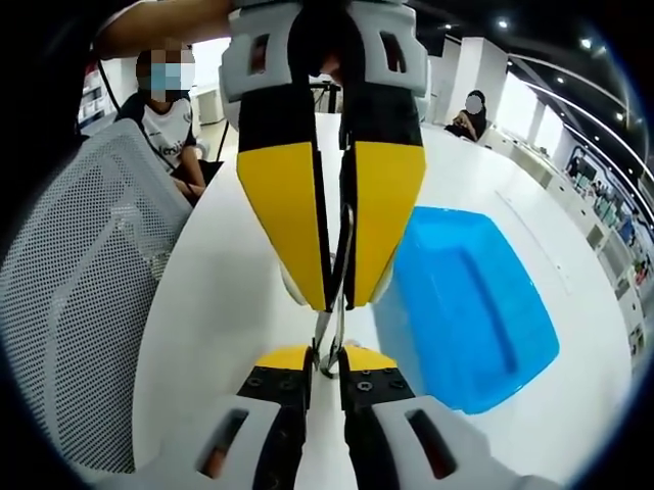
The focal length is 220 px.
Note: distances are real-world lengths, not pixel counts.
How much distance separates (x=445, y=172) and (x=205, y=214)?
44.2 cm

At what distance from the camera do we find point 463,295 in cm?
17.9

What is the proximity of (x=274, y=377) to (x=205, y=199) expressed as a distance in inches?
10.14

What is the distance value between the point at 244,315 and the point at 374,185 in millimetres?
142

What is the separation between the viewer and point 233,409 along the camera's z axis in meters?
0.048

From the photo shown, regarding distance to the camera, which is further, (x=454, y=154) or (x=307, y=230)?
(x=454, y=154)

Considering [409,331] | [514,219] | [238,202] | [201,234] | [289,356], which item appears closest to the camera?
[289,356]

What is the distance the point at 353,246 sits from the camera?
0.191ft

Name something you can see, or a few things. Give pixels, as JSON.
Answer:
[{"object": "seated person", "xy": [169, 127]}]

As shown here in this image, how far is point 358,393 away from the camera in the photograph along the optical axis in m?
0.064

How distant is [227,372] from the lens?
12.0cm

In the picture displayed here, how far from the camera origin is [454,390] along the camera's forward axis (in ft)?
0.291

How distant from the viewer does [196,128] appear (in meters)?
2.613

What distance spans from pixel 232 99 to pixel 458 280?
0.749 feet

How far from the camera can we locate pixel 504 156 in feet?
2.440

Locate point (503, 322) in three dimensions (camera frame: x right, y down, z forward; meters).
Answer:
(0.170, 0.071, 0.152)

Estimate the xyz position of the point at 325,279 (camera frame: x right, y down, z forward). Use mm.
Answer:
(-1, 8, 60)

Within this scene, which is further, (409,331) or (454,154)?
(454,154)
